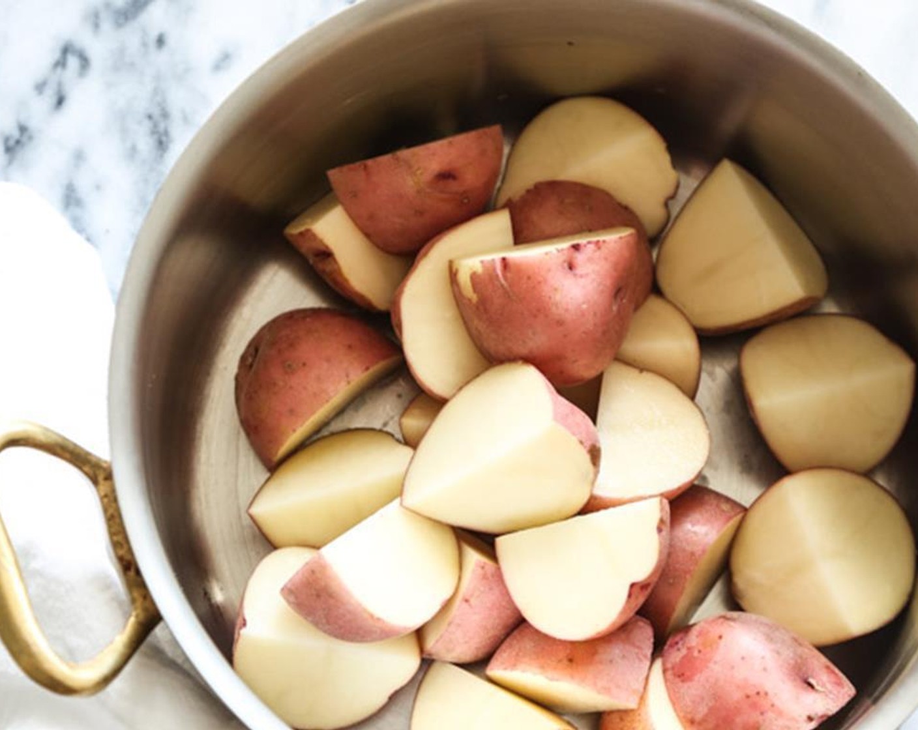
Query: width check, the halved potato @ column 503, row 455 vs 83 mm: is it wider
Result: Nope.
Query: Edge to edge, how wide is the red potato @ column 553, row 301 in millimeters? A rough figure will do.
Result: 48 mm.
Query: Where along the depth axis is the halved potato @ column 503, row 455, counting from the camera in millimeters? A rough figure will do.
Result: 488 mm.
